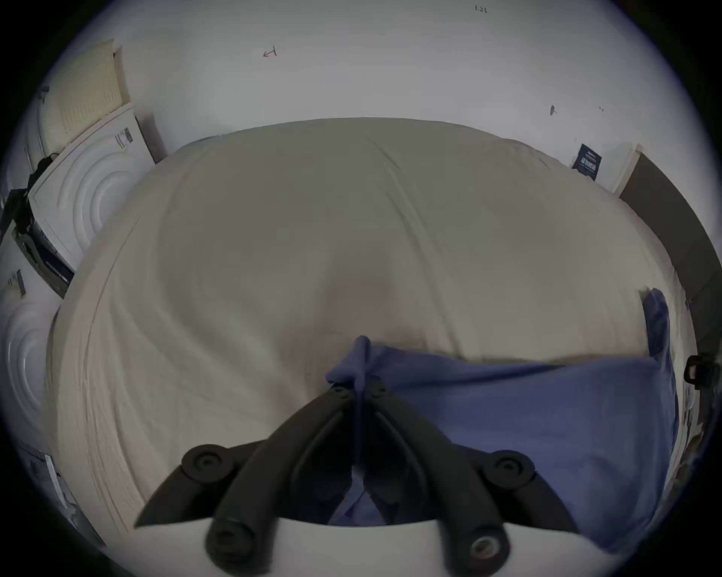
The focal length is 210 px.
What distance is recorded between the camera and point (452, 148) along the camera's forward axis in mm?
343

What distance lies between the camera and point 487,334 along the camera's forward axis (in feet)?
0.440

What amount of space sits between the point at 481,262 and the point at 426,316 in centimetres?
8.1

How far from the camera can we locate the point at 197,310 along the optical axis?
14.7 cm

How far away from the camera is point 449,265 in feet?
0.553

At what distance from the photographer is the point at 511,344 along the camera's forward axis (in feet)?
0.424

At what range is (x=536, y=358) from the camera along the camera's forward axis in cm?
12.2

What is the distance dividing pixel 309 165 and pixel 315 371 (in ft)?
0.949

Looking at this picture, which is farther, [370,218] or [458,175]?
[458,175]

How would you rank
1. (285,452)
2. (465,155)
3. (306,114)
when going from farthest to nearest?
(306,114)
(465,155)
(285,452)

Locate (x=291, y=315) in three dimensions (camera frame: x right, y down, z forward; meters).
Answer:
(-0.050, 0.019, 0.145)

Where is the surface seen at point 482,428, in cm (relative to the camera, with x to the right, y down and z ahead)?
(8.4, 9.7, 11.3)

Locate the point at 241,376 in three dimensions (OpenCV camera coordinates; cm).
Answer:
(-8.0, 5.8, 12.0)

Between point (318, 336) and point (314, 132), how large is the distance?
49.3cm

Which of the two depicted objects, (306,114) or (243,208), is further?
(306,114)

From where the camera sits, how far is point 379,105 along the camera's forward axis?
1.684ft

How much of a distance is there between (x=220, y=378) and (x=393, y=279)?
0.480 feet

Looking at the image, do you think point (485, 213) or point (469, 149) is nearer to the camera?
point (485, 213)

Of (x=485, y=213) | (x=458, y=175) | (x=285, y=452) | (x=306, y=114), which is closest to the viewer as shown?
(x=285, y=452)

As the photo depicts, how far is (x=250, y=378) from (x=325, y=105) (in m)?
0.774

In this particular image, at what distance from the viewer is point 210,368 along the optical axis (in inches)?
4.79

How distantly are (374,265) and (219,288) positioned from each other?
0.445 ft

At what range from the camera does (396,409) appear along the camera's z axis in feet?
0.252
